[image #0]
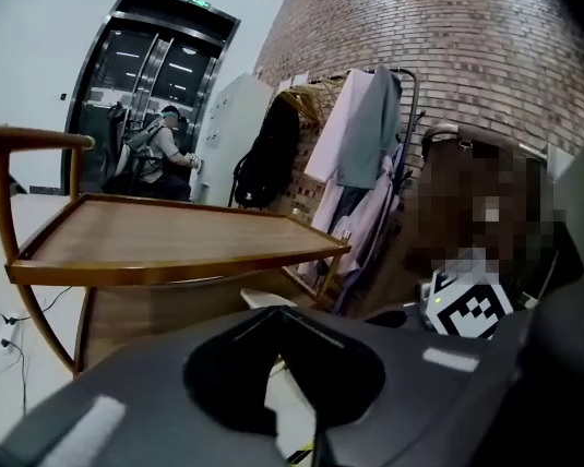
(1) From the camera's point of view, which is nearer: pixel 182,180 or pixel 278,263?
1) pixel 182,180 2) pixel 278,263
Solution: 2)
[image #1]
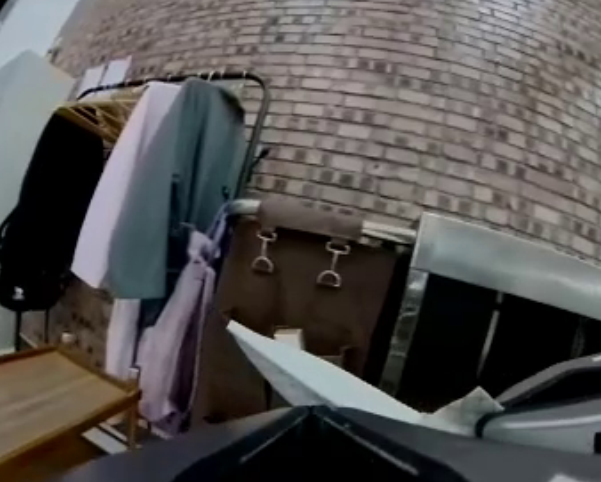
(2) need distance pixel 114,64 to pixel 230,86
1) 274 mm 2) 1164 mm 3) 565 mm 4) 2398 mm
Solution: 2)
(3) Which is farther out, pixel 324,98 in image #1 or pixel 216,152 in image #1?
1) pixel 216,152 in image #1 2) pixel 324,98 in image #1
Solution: 2)
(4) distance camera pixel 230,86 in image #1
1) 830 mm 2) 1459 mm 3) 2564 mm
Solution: 1)
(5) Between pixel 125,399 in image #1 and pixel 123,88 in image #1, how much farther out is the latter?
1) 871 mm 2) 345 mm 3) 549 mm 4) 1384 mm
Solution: 3)
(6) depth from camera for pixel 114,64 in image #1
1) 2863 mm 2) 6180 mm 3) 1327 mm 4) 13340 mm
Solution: 3)
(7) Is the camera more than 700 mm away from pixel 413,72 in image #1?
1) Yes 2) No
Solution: 1)
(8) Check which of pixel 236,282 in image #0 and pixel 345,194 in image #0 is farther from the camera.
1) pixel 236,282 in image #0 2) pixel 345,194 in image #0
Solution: 2)
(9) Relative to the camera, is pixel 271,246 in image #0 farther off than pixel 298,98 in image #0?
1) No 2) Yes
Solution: 1)
